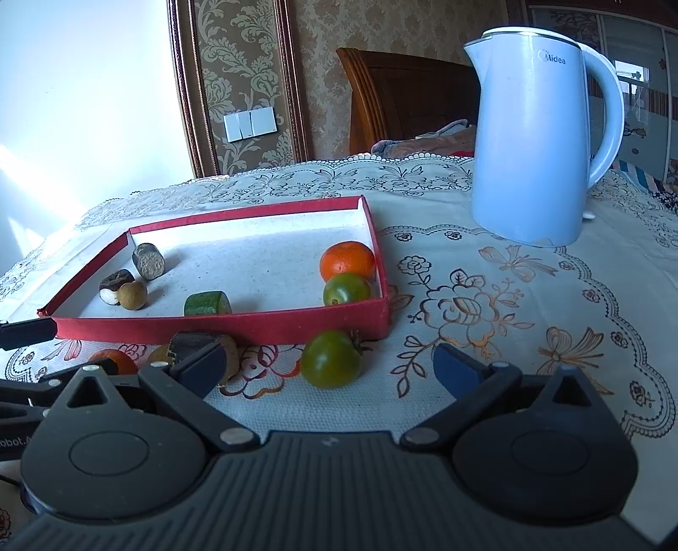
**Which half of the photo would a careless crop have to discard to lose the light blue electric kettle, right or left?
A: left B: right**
B: right

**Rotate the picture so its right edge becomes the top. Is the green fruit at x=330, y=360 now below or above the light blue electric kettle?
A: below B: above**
A: below

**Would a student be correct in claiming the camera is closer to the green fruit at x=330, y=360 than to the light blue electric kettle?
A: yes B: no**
A: yes

